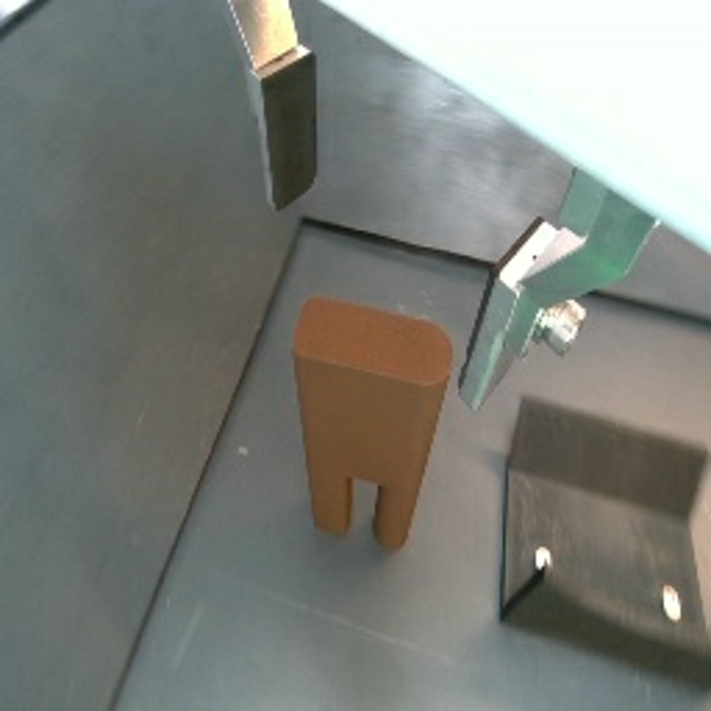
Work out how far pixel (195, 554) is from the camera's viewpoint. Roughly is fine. Roughly 11in from the viewpoint.
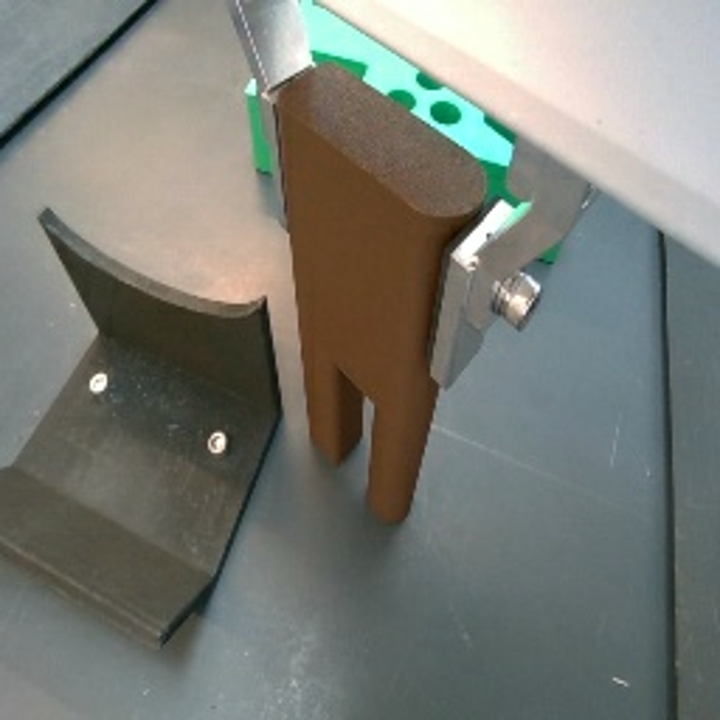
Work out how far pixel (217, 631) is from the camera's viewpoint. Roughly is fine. Roughly 8in from the viewpoint.
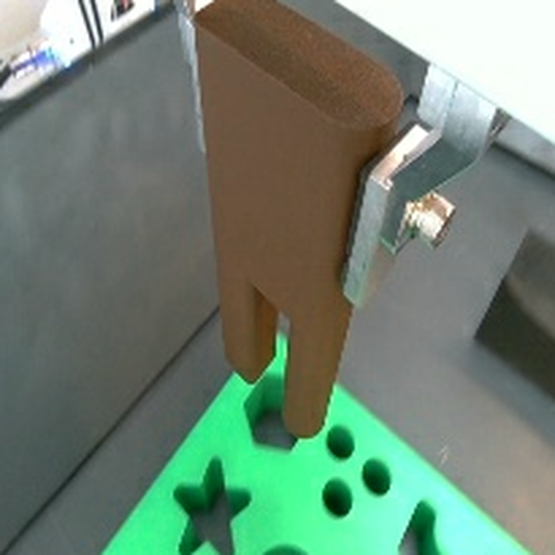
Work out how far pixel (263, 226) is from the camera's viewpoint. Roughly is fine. Roughly 6in from the viewpoint.
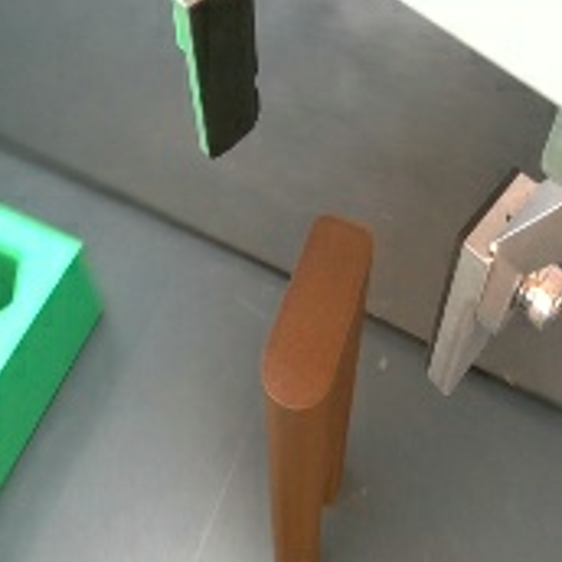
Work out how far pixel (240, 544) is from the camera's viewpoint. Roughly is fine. Roughly 11in from the viewpoint.
